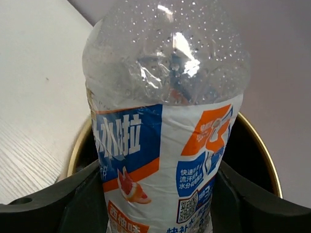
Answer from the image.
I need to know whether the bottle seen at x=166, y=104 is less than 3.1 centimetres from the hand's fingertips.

No

